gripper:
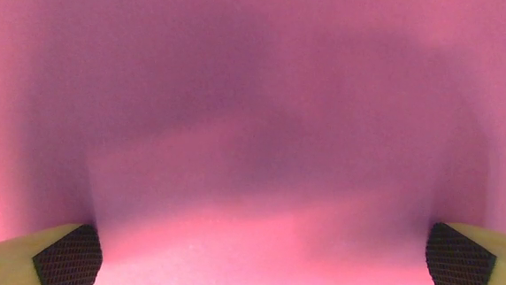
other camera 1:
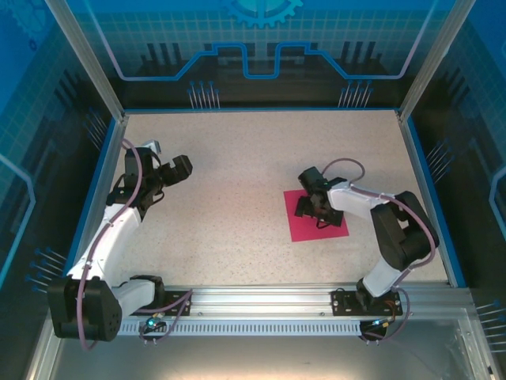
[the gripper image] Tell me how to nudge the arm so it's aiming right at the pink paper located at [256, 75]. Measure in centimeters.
Left by 0.2 cm; up by 4.3 cm.

